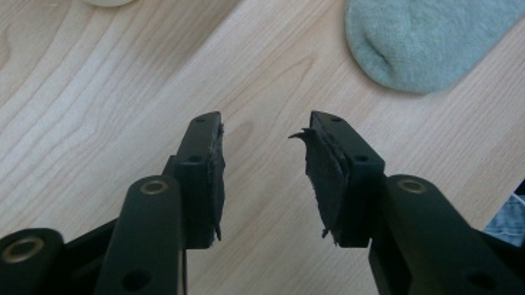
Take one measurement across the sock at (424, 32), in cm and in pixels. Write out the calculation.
Physical size: about 8.6 cm
Endpoints: (345, 32), (505, 32)
Apparent size = 505 - 345 = 160 px
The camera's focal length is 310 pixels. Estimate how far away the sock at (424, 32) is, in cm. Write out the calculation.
Distance = focal length * physical size / apparent size = 310 * 8.6 / 160 = 16.7 cm
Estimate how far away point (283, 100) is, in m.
0.165
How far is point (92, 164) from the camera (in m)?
0.162
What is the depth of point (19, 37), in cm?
16.7
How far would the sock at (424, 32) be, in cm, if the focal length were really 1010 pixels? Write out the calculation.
Distance = focal length * physical size / apparent size = 1010 * 8.6 / 160 = 54.3 cm
